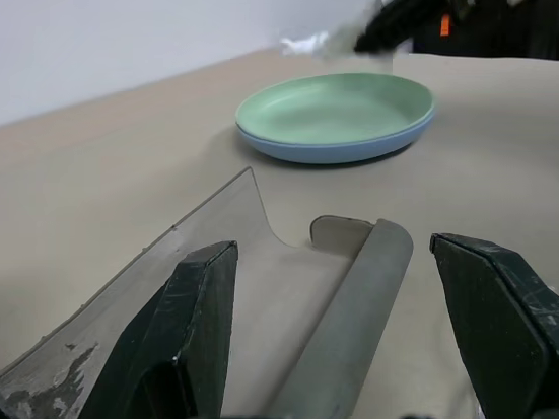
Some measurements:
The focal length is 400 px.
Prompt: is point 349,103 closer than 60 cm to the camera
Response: Yes.

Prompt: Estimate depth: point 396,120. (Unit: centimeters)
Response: 39.0 cm.

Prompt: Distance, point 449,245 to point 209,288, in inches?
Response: 2.3 in.

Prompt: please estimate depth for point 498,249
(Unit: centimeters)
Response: 7.9 cm.

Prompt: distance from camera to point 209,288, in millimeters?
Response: 76 mm.

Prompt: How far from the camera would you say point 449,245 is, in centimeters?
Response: 9.4 cm.

